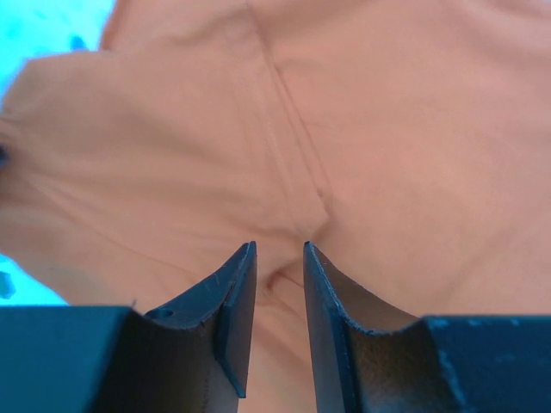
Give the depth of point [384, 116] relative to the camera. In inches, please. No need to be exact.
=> Around 8 inches.
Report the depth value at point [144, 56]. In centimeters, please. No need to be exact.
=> Around 22 centimeters.
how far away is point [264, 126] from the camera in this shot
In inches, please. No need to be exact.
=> Around 8 inches.
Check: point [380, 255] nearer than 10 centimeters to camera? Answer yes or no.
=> No.
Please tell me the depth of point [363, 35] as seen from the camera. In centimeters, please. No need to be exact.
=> Around 20 centimeters.
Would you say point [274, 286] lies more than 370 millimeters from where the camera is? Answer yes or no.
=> No.
